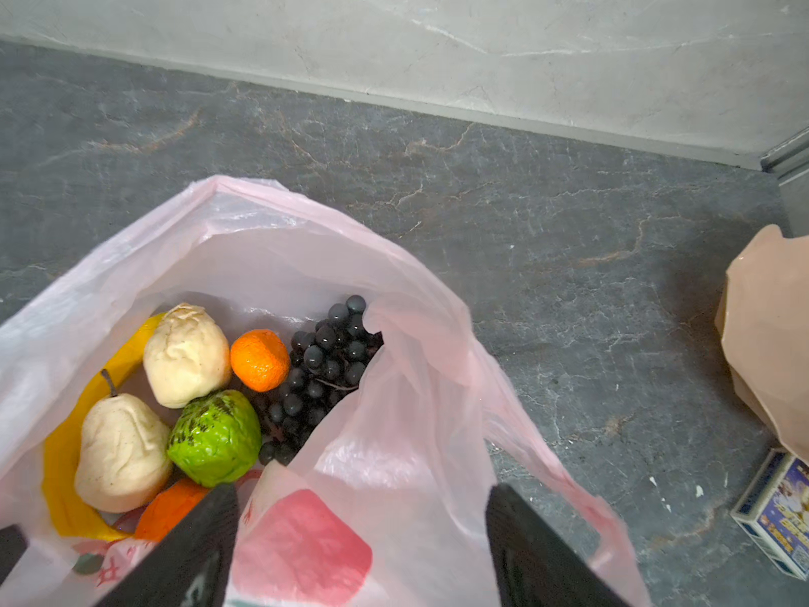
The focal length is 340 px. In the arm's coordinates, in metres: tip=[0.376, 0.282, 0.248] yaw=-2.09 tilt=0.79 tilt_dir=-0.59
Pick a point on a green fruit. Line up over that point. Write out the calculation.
Green fruit: at (215, 437)
Where the gripper would land: (342, 447)
Offset right in the picture ≈ -0.096 m
Offset up in the picture ≈ 0.012 m
Picture right, in the arm's axes = (cos(yaw), sin(yaw)) = (cos(-2.09), sin(-2.09)) = (-0.496, -0.868)
Picture up, in the arm's axes = (-sin(yaw), cos(yaw)) = (0.868, -0.496)
Move = offset right · picture right + offset up · picture up = -0.096 · (-0.496, -0.868) + 0.012 · (0.868, -0.496) = (0.058, 0.077) m
New position = tip + move = (0.376, 0.282) + (0.058, 0.077) = (0.434, 0.359) m
Length of the move = √(0.058² + 0.077²) = 0.096 m
Lined up to begin with (within 0.02 m)? 0.096 ≥ 0.02, so no
